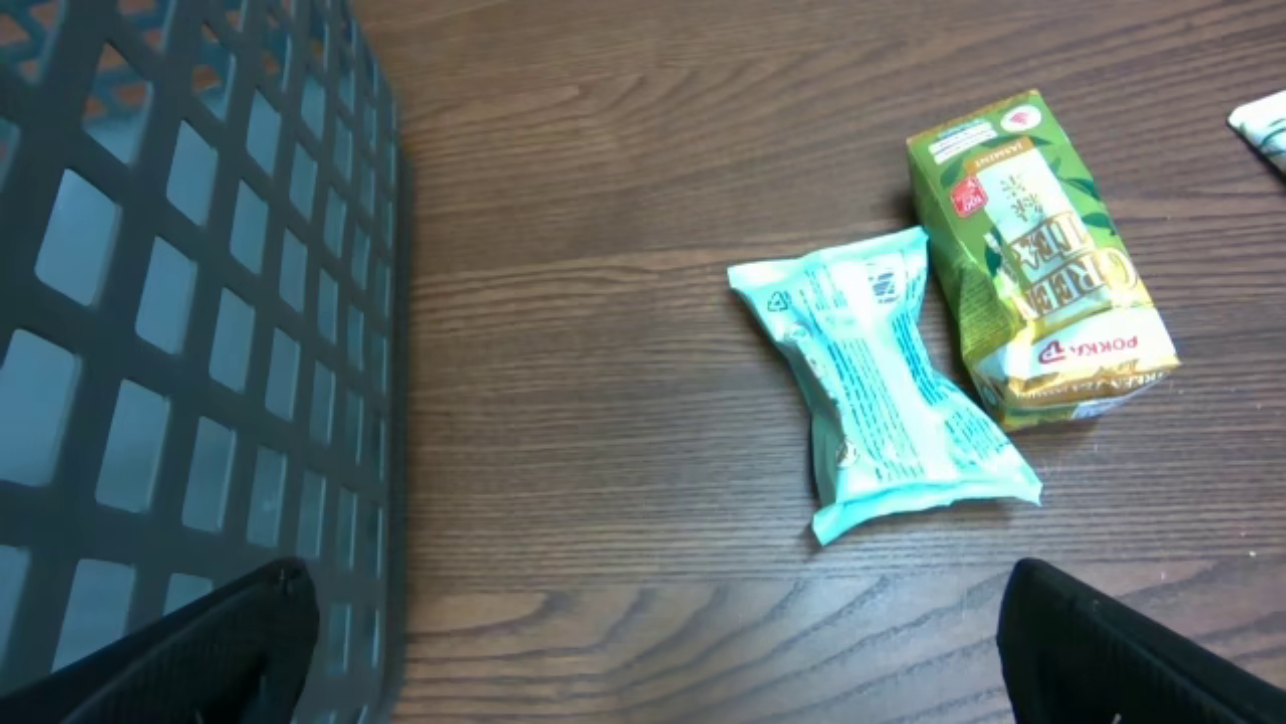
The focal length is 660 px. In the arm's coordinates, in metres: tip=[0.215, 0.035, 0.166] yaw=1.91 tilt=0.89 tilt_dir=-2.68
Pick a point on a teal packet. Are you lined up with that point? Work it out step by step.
Teal packet: at (913, 453)
Spot straight below the gripper: (707, 636)
Error right in the image ≈ 0.079 m
Error up in the image ≈ 0.061 m
Image right, in the arm's axes = (cos(yaw), sin(yaw)) = (cos(1.91), sin(1.91)) = (-0.333, 0.943)
Image up, in the arm's axes = (-sin(yaw), cos(yaw)) = (-0.943, -0.333)
Move = error right * image right + error up * image up = 0.079 * (-0.333, 0.943) + 0.061 * (-0.943, -0.333) = (-0.084, 0.054) m
Goal = tip + move = (0.215, 0.035) + (-0.084, 0.054) = (0.131, 0.089) m
Length of the move = sqrt((-0.084)^2 + 0.054^2) = 0.100 m
Lined up (within 0.02 m)? 0.100 >= 0.02, so no
